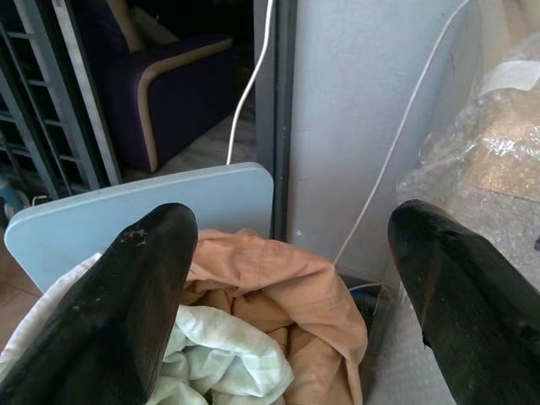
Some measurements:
Input: Find the distance between the surface at [294, 316] and the camera. Measure in cm. Use a full sentence.
Output: The depth of the surface at [294, 316] is 35.6 cm.
Input: Okay, how far behind the surface at [455, 149] does the surface at [39, 220] sit in cm? Use a full sentence.
Output: Seen from the camera, the surface at [39, 220] lies further off than the surface at [455, 149] by about 18.5 cm.
Input: Which of the surface at [59, 156] and the surface at [23, 36] is the camera farther from? Use a full sentence.
Output: Checking the surface at [59, 156] against the surface at [23, 36], the farther from the camera turns out to be the surface at [59, 156].
Input: How far is it from the surface at [39, 220] over to the surface at [455, 149] in cm? Use a full sentence.
Output: The direct distance between the surface at [39, 220] and the surface at [455, 149] works out to 50.0 cm.
Input: What's the depth of the surface at [13, 116] in this frame in cm? Use a full sentence.
Output: In this image, the depth of the surface at [13, 116] is roughly 113.2 cm.
